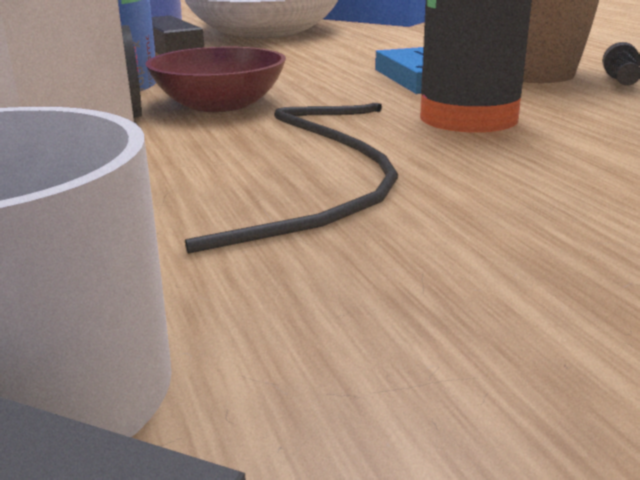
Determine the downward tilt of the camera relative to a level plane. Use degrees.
About 26 deg.
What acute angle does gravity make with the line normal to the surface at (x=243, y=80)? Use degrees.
About 68 deg.
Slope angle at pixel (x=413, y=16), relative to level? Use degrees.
About 90 deg.
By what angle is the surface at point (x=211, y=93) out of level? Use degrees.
About 57 deg.
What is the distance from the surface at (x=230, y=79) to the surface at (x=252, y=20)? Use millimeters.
About 252 millimeters.
